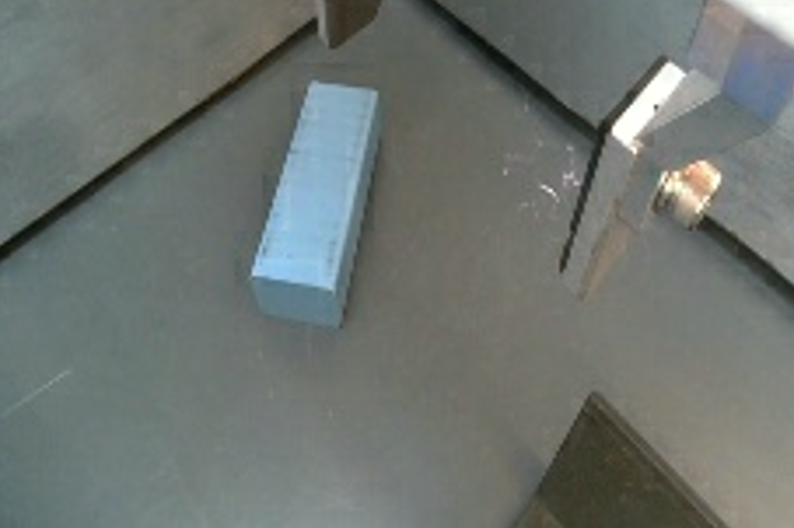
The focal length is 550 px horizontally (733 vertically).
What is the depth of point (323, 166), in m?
0.28
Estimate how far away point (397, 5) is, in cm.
38.1
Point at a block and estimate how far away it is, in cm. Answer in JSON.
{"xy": [309, 239], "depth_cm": 25.6}
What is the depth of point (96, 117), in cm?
29.6
